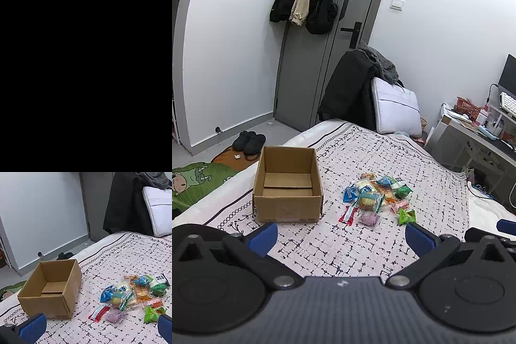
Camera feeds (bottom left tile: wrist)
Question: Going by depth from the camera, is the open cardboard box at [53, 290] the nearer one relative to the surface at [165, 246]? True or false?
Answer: true

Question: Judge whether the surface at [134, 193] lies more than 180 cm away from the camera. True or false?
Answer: false

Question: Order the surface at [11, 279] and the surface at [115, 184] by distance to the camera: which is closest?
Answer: surface at [115, 184]

